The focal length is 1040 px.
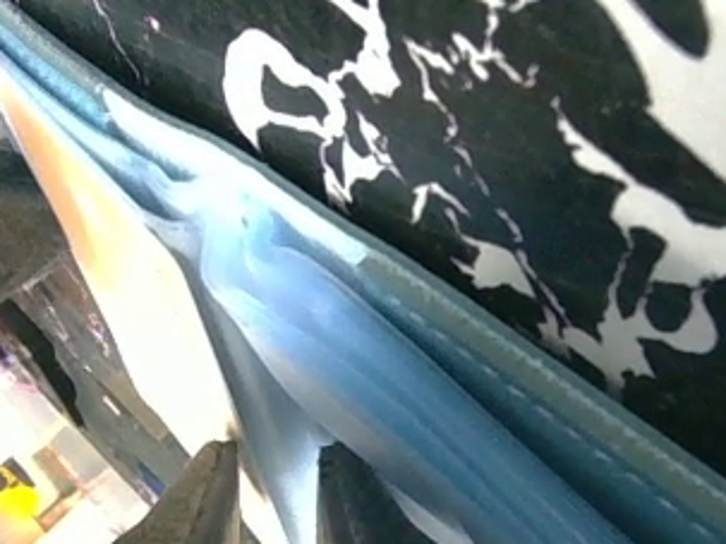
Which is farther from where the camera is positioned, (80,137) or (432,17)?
(80,137)

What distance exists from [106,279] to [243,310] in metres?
0.06

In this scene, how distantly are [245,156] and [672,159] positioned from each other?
0.05 meters

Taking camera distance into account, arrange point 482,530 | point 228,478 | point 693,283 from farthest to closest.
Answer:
point 228,478 → point 482,530 → point 693,283

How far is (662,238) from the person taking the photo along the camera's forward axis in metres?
0.07

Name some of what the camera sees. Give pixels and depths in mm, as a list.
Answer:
- card holder (516, 454): 91 mm

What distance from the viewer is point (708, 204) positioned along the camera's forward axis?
6.3 cm

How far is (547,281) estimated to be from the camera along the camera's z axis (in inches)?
3.23

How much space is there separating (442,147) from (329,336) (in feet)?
0.09

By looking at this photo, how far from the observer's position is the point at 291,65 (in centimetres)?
9.1

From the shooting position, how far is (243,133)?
4.30 inches

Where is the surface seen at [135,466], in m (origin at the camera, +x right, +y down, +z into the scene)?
(-0.093, 0.079, 0.413)

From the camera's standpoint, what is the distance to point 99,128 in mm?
125

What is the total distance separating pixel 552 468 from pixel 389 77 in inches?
1.42

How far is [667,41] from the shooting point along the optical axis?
2.25 inches

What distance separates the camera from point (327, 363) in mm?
105

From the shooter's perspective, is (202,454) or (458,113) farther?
(202,454)

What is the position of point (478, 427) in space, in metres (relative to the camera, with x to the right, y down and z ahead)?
(0.010, 0.014, 0.093)
